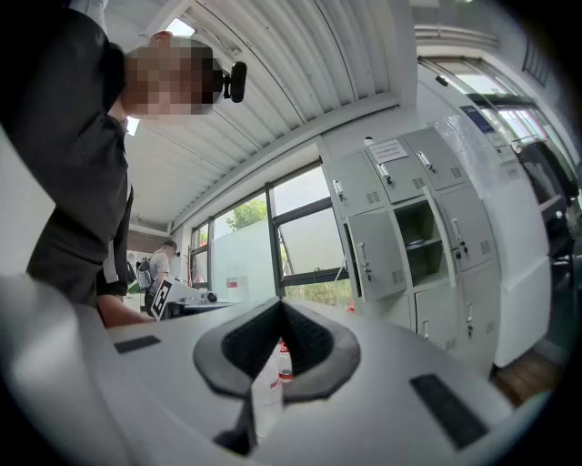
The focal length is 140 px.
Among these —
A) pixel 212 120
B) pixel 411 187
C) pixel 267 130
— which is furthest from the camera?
pixel 267 130

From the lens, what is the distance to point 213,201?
7.971ft

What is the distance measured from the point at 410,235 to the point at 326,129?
150.3 centimetres

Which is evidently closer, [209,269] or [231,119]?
[231,119]

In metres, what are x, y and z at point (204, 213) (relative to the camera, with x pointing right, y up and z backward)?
(-1.765, 0.414, -2.691)

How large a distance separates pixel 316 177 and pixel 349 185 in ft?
3.60

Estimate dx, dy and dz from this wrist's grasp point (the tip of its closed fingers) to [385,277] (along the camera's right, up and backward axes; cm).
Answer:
(48.8, -16.4, -46.5)

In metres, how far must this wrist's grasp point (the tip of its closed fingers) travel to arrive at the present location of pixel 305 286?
1.64

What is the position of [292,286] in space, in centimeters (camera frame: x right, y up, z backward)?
(7.5, -68.5, -169.3)

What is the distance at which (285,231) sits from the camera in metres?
1.89

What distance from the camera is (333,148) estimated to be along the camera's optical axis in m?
1.41

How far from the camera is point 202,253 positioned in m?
2.89

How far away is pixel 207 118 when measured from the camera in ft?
4.09

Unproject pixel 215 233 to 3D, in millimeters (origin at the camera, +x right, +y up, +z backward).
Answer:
(-1536, -16, -2774)

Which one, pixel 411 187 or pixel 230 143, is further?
pixel 230 143

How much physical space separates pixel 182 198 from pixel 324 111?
120.11 inches

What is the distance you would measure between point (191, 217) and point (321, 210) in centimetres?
292.7

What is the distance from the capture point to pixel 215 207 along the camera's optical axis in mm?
2575

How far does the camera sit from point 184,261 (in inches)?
112.90

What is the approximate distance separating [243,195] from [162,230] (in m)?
2.91

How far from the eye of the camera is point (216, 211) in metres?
2.72

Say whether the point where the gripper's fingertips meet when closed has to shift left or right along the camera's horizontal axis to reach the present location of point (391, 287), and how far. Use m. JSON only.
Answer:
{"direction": "right", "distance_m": 0.523}

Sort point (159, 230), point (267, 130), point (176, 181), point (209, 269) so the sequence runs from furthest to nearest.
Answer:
point (159, 230)
point (209, 269)
point (176, 181)
point (267, 130)

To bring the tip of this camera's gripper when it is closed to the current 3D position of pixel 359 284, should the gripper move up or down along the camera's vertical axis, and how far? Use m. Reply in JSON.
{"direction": "down", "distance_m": 0.234}

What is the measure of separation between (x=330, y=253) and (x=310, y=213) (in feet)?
1.83

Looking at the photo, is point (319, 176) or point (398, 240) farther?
point (319, 176)

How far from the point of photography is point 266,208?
202.5cm
